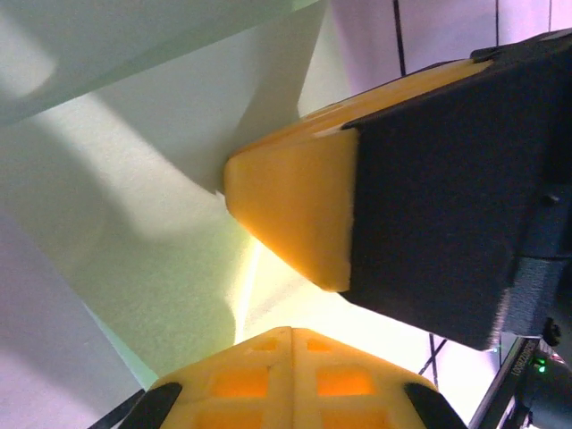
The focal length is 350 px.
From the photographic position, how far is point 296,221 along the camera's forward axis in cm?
7.4

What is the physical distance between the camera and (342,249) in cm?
6.9

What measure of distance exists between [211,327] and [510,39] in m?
0.23

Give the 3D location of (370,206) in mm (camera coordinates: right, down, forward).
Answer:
(16, -2, 64)

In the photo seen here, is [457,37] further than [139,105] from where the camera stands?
Yes

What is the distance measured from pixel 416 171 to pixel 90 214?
6.4cm

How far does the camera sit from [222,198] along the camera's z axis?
0.306 ft

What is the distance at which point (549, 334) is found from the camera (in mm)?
80

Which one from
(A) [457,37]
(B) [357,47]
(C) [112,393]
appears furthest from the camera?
(A) [457,37]

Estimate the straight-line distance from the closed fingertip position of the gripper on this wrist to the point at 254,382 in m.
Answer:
0.02

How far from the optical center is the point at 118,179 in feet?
0.25

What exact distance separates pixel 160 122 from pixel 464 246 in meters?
0.07

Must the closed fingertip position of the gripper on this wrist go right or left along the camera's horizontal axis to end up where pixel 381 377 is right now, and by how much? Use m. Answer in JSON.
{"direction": "right", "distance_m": 0.017}

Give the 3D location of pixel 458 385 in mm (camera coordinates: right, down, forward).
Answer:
(115, 112, 232)

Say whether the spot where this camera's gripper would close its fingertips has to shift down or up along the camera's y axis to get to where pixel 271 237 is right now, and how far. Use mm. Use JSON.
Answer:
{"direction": "up", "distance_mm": 29}

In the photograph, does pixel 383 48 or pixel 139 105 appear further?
pixel 383 48

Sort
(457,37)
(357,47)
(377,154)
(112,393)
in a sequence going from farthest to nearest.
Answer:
(457,37), (357,47), (112,393), (377,154)

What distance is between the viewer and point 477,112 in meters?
0.06

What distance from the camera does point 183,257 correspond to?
0.09 meters

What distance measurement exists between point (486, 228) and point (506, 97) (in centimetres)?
2.2

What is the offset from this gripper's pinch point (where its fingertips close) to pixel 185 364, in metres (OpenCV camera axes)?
(-0.028, 0.005, -0.001)

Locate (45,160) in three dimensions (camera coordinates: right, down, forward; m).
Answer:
(-0.045, -0.011, 0.066)

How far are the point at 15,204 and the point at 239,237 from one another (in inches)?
2.01

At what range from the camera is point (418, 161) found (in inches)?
2.38

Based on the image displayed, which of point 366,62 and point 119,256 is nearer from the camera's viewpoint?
point 119,256

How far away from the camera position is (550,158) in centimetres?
6.1
